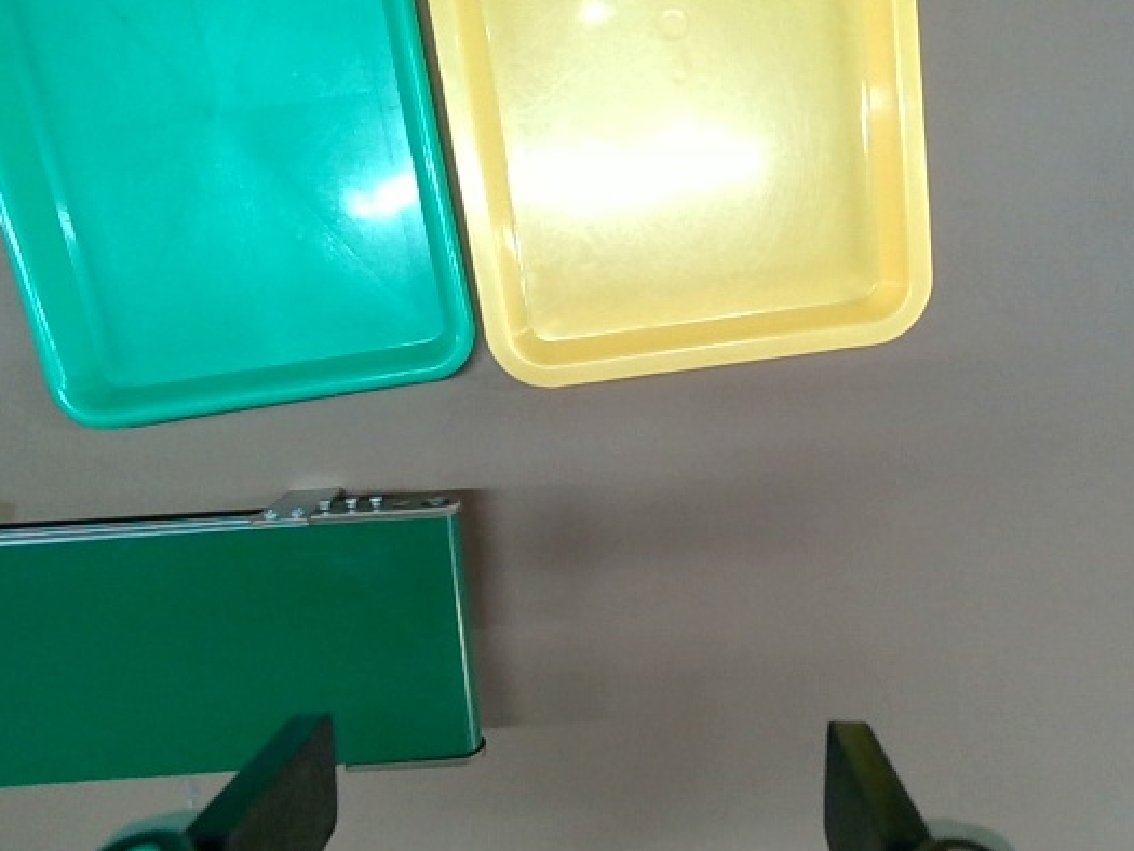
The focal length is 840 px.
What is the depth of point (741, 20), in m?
0.482
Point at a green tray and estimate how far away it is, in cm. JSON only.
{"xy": [197, 89], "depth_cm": 47.8}
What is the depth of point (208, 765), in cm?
49.0
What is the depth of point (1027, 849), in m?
0.611
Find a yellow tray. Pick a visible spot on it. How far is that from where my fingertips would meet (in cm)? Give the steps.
Where the fingertips would meet: at (587, 742), depth ≈ 16.4 cm
Yellow tray: at (683, 98), depth ≈ 49.0 cm
Ahead = object depth − fingertip depth = 49.0 − 16.4 = 32.6 cm
Right of the fingertips ≈ 3.5 cm
Down from the fingertips ≈ -25.9 cm
Straight-line distance = √(ahead² + right² + down²) = √(32.6² + 3.5² + (-25.9)²) = 41.8 cm
